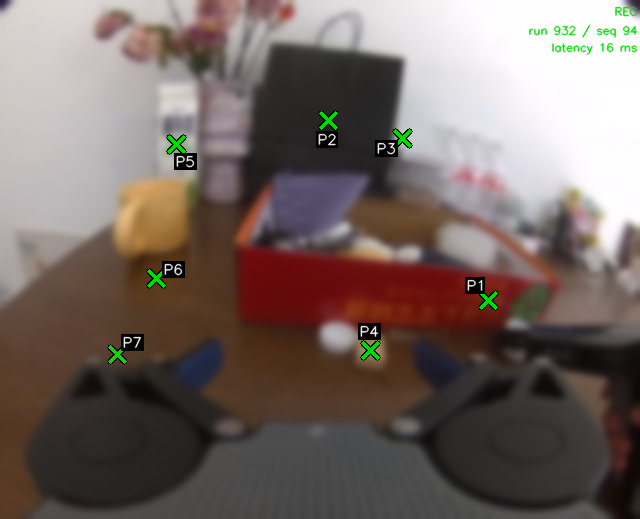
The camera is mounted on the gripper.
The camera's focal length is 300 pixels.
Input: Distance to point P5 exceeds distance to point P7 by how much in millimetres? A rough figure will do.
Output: Roughly 267 mm.
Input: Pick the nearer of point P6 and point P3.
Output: Point P6.
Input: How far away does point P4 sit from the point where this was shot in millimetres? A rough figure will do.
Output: Roughly 217 mm.
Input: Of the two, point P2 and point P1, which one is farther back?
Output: Point P2.
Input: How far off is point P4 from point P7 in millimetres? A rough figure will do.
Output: Roughly 195 mm.
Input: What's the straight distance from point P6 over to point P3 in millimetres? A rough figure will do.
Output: Roughly 567 mm.
